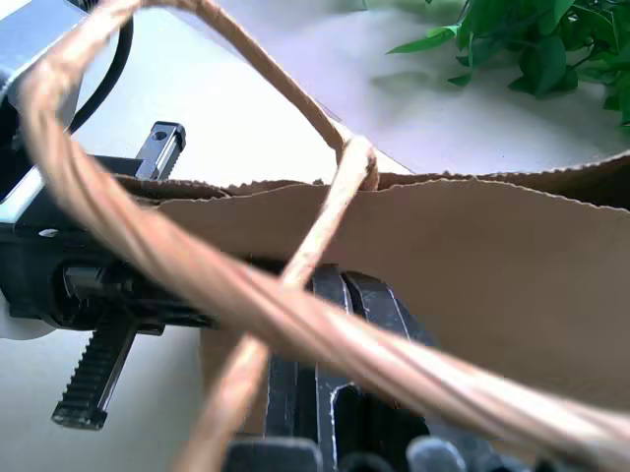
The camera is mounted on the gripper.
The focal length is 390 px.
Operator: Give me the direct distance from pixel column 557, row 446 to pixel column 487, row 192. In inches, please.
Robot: 2.1 in.
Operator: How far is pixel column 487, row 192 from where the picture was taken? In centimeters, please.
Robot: 8.5 cm.
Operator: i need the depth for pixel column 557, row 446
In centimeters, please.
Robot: 4.9 cm.
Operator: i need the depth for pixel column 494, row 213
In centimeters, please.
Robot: 9.1 cm.
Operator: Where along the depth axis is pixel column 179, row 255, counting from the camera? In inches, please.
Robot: 2.6 in.
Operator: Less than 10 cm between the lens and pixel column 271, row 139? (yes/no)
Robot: No.
